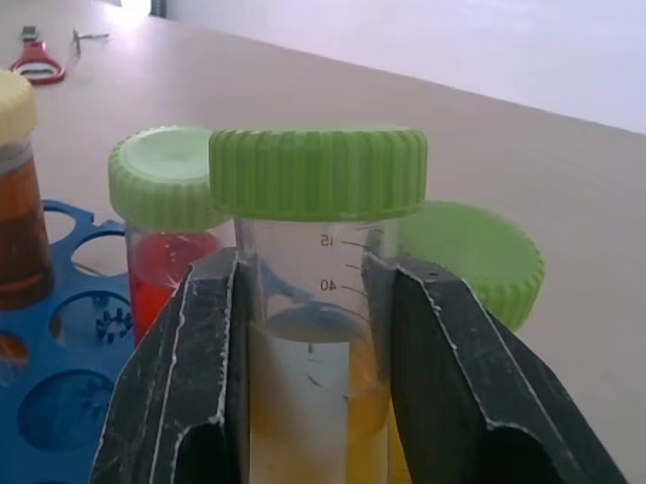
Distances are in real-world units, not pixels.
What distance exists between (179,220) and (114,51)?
0.476 meters

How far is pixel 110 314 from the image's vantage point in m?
0.195

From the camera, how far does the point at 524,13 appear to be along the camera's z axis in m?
0.756

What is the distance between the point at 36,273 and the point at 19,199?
0.031 metres

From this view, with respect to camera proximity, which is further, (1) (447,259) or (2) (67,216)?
(2) (67,216)

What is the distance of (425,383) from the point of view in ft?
0.255

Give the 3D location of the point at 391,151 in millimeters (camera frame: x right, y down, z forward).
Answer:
(9, -12, 75)

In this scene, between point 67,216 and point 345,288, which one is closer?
point 345,288

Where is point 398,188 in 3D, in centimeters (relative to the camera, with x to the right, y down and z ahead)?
(1.0, -0.7, 7.8)

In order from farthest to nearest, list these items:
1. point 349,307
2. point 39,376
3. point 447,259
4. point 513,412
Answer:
point 39,376
point 447,259
point 349,307
point 513,412

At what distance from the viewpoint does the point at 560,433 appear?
0.205 feet

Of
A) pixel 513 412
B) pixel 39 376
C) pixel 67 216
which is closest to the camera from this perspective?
pixel 513 412

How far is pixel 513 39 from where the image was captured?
77.8cm

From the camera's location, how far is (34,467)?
0.465 ft

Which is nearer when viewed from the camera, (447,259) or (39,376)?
(447,259)

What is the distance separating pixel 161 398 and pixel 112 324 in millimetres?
144

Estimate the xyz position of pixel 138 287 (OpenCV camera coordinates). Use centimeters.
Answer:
(-5.1, 1.3, 15.2)

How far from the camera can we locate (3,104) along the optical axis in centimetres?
15.1

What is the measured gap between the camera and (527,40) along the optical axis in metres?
0.773

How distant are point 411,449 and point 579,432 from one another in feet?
0.087

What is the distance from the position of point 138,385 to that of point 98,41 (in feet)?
1.912

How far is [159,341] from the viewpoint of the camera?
6.8cm

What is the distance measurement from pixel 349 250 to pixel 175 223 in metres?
0.069
